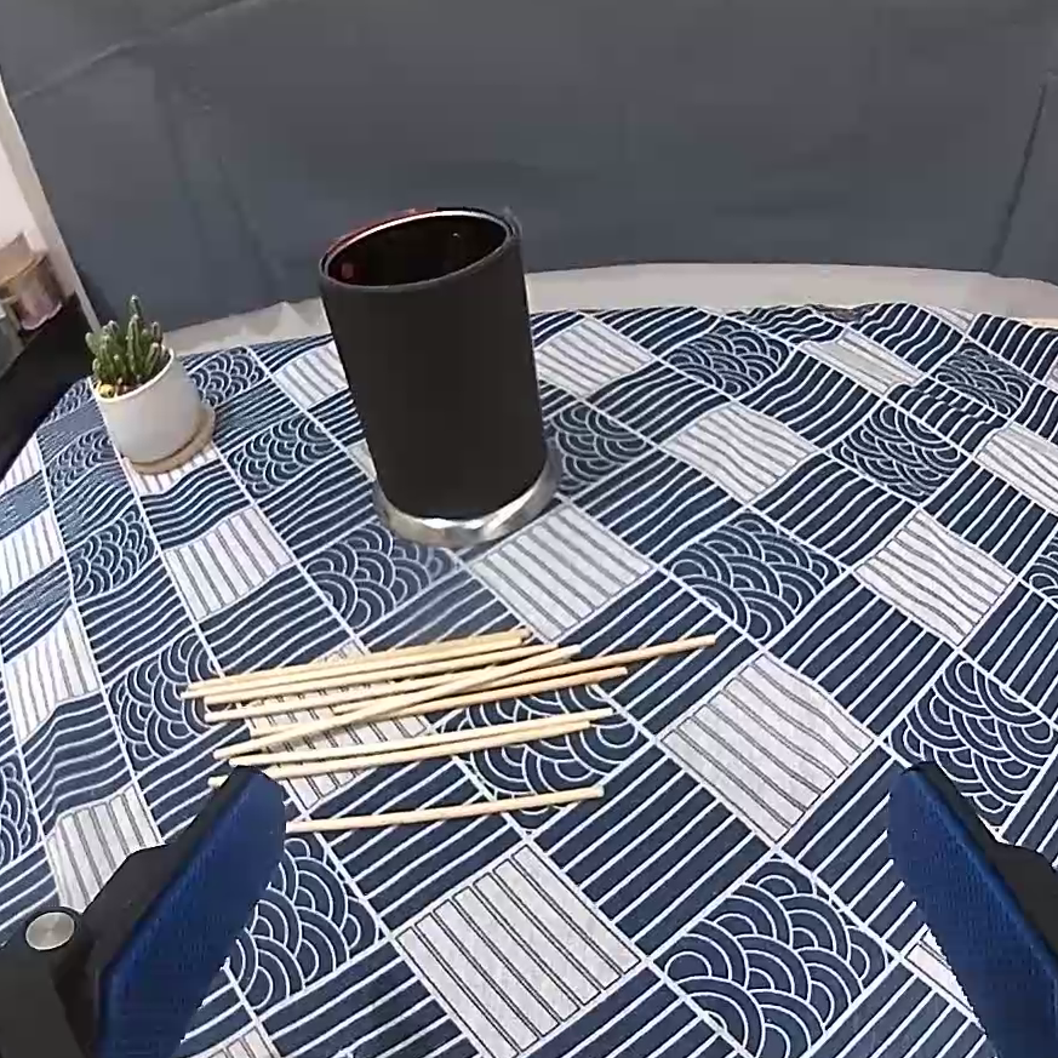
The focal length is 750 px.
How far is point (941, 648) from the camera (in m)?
0.350
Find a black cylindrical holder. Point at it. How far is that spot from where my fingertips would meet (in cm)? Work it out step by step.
Where the fingertips would meet: at (580, 769), depth ≈ 12.9 cm
Black cylindrical holder: at (427, 307), depth ≈ 32.6 cm
Forward = object depth - fingertip depth = 32.6 - 12.9 = 19.7 cm
Right of the fingertips ≈ -6.9 cm
Down from the fingertips ≈ -15.6 cm
Straight-line distance = √(forward² + right² + down²) = √(19.7² + (-6.9)² + (-15.6)²) = 26.1 cm
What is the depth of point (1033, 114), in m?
0.473
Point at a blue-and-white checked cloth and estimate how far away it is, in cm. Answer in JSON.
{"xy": [938, 537], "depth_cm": 40.0}
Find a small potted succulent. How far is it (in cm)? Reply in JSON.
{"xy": [150, 405], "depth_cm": 47.1}
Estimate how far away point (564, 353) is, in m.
0.553
